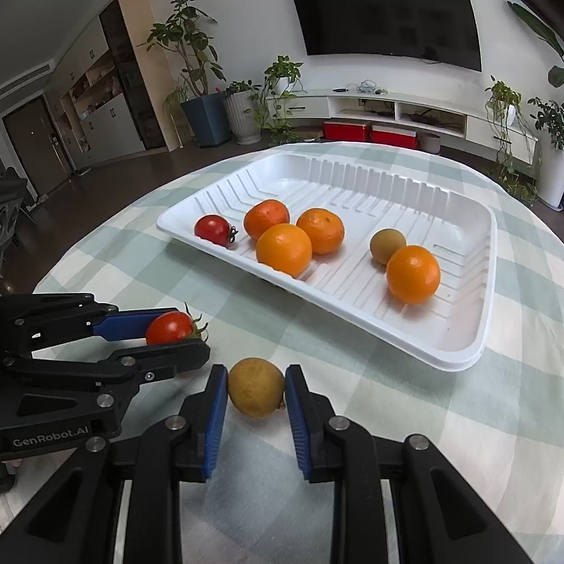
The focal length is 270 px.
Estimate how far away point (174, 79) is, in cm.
206.6
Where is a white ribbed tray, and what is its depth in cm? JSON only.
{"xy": [443, 332], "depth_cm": 13.7}
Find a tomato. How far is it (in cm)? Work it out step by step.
Position in the image: (213, 228)
Endpoints: (197, 221), (235, 237)
Span in the image = sqrt((235 - 197)**2 + (237 - 221)**2) = 41 px
True span ~ 3.5 cm
Distance = focal length * true span / span in the image = 270 * 3.5 / 41 = 23.0 cm
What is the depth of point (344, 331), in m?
0.155
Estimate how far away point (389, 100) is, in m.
1.253
